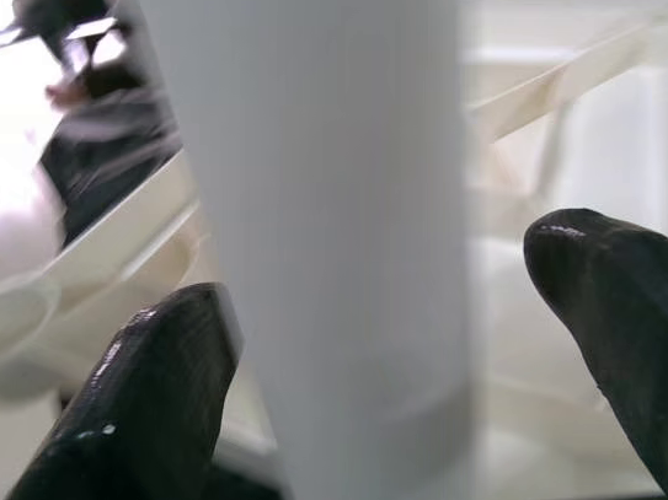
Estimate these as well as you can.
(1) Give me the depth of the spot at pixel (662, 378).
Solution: 6.3 centimetres.
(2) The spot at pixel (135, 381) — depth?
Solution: 6.7 centimetres.
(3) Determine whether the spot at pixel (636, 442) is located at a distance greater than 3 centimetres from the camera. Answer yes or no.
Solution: Yes.
